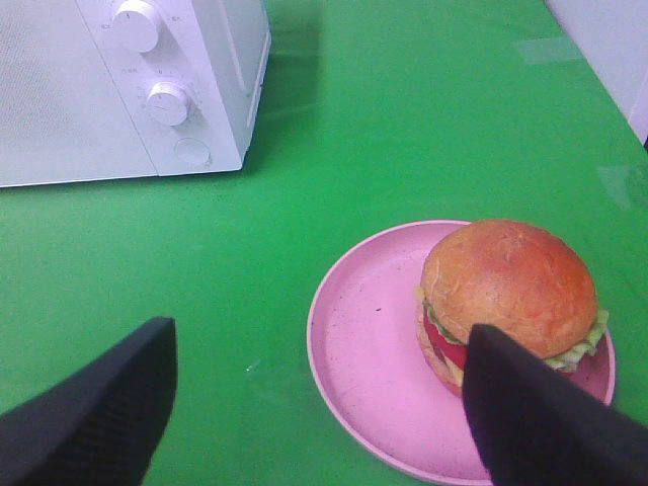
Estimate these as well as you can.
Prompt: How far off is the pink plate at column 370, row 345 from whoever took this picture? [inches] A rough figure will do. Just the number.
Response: 15

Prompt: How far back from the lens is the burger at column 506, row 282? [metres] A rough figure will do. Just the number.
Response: 0.30

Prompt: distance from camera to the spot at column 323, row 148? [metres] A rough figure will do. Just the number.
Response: 0.57

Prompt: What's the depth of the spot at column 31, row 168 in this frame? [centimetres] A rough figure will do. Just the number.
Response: 54

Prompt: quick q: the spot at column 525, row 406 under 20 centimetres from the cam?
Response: yes

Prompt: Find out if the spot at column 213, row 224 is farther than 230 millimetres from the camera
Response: yes

